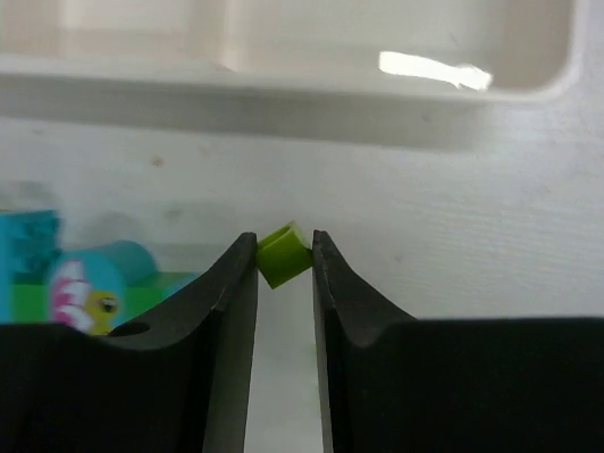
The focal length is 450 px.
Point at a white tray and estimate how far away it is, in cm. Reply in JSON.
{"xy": [371, 1], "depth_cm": 19.8}
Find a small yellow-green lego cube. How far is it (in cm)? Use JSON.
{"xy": [283, 251], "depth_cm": 14.0}
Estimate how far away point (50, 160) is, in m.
0.231
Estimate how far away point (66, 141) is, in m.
0.229
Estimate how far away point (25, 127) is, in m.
0.233
